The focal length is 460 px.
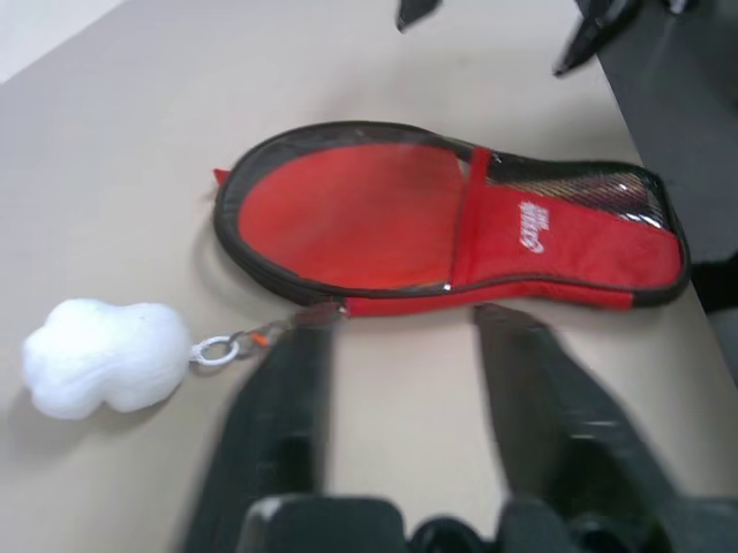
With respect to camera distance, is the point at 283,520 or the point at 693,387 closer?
the point at 283,520

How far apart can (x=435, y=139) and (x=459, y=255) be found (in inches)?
4.38

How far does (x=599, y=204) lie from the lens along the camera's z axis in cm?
27.5

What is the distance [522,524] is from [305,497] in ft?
0.10

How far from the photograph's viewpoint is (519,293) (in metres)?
0.25

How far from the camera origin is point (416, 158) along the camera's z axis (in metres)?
0.32

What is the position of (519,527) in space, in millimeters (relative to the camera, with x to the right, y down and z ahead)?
(21, 34, 63)

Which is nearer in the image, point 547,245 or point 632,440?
point 632,440

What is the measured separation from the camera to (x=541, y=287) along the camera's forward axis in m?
0.25

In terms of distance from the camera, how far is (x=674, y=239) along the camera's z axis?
0.841ft

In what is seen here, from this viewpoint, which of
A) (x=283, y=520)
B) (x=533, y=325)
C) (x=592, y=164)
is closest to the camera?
(x=283, y=520)

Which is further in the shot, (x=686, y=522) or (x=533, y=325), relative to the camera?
(x=533, y=325)

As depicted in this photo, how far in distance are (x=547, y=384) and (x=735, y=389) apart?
8.52 inches

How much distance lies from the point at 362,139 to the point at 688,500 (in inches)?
12.00

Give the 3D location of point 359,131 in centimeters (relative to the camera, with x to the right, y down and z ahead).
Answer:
(-0.7, -11.1, 33.7)

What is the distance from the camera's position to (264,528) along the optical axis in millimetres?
60

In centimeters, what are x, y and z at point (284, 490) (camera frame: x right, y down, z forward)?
(-1.3, 3.3, 7.2)

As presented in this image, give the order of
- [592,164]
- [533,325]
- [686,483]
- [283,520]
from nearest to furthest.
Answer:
[283,520] → [533,325] → [686,483] → [592,164]

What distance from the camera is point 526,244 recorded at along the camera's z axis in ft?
0.83

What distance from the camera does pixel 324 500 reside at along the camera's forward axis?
63mm

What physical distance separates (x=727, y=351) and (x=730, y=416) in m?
0.04

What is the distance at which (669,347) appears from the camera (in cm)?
23.7

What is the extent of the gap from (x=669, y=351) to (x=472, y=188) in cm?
14.4
